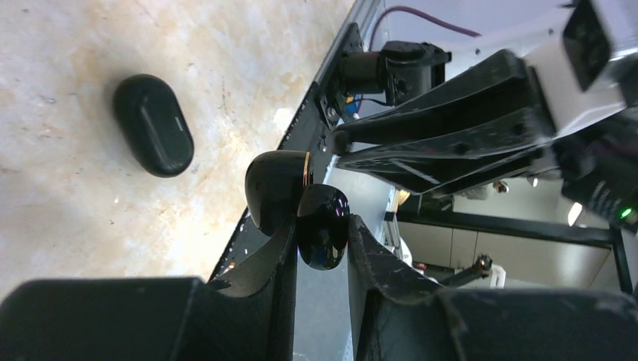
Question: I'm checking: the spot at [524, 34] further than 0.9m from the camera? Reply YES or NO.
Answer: NO

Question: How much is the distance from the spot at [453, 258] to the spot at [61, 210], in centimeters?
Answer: approx. 466.7cm

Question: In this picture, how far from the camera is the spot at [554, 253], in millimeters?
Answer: approx. 3893mm

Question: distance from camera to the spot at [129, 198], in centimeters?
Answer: approx. 20.7cm

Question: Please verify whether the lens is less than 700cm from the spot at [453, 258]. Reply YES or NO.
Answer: YES

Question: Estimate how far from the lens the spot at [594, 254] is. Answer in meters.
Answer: approx. 3.762m

